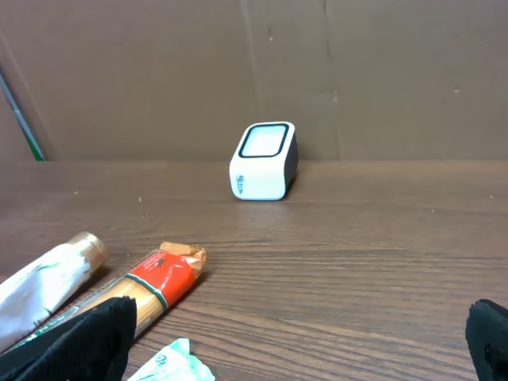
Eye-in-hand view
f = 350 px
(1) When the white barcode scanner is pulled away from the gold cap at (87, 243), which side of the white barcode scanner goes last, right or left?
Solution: left
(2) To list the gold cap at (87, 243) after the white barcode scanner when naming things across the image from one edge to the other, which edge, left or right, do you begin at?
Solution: right
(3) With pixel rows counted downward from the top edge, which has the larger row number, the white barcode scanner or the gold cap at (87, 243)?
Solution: the gold cap
